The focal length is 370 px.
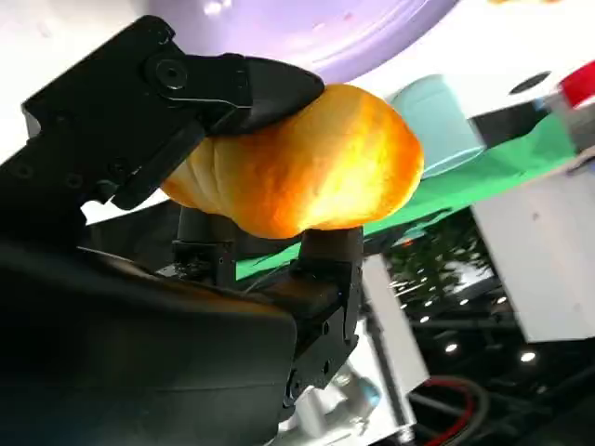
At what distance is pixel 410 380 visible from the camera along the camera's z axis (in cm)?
244.9

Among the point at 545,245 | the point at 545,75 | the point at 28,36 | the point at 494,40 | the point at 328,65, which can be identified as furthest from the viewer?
the point at 545,245

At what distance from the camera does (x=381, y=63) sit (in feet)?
0.918

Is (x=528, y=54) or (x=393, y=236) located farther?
(x=393, y=236)

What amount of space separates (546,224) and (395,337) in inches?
46.48

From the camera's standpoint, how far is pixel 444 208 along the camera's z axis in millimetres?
1003

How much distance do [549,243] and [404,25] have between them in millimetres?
2464

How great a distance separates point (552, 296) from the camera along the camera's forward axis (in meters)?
2.315

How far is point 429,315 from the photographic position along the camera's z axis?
15.730ft

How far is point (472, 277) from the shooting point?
407.1cm

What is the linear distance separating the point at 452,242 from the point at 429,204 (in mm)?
3537

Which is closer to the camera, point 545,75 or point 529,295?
point 545,75

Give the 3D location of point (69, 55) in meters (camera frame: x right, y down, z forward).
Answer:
(-0.129, -0.097, 0.204)

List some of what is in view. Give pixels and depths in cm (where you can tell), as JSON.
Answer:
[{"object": "mug", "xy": [437, 115], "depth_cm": 39.4}, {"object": "bread", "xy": [298, 163]}, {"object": "plate", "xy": [306, 28], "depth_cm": 24.9}]

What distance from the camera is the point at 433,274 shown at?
4.241 metres

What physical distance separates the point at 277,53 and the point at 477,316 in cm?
517.0

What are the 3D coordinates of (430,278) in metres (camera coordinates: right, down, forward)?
(1.557, 0.609, 4.258)

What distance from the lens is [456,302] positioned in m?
4.764
